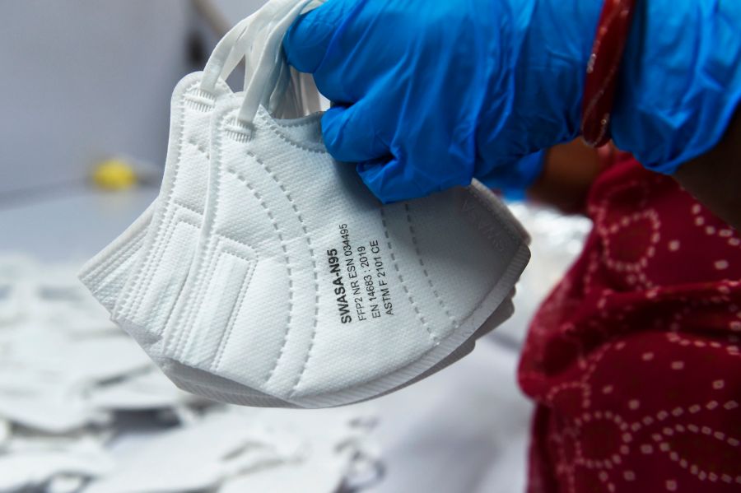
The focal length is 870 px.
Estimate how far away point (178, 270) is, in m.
0.359
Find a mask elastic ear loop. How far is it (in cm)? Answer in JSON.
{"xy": [223, 54], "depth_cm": 36.4}
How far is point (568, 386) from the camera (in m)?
0.464
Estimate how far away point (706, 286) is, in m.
0.410
